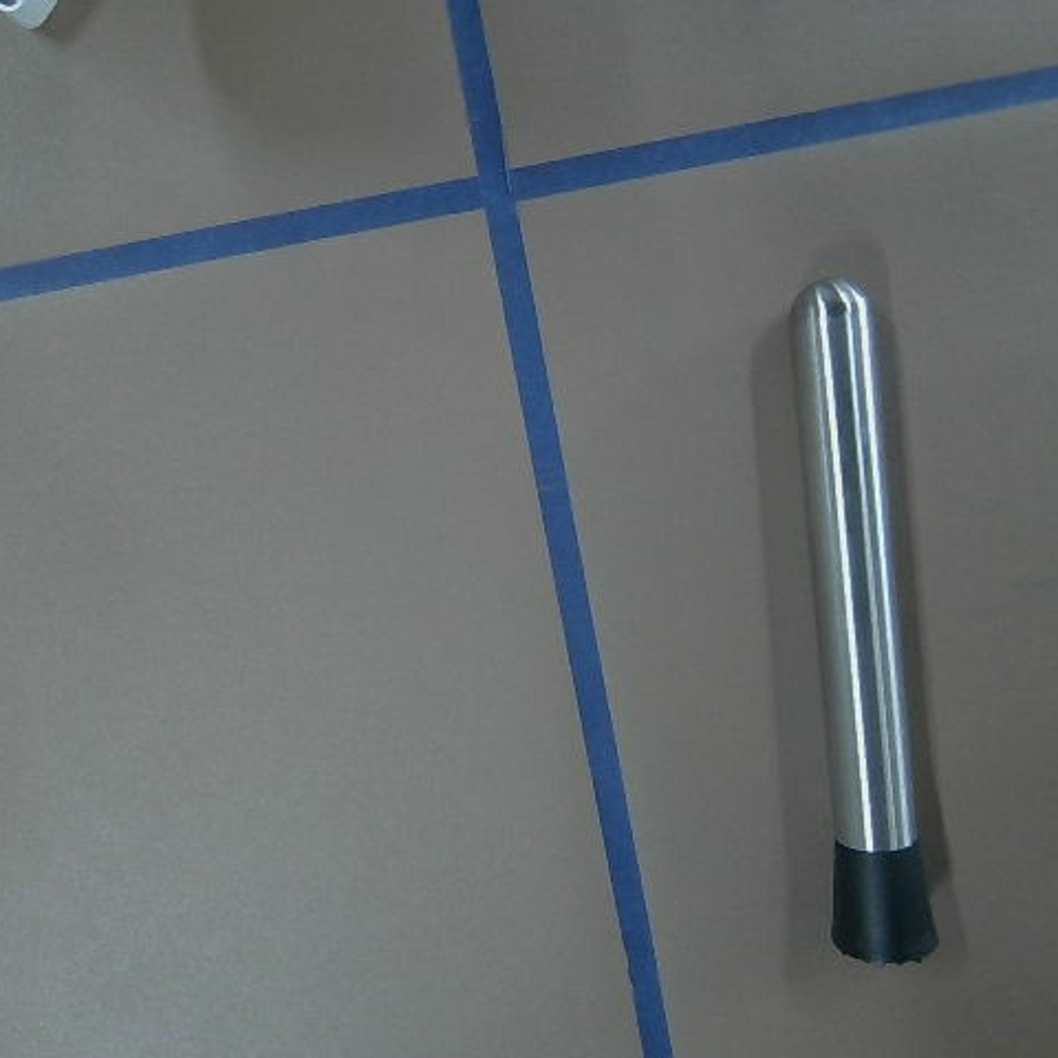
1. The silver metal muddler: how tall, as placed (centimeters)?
about 2.3 centimetres
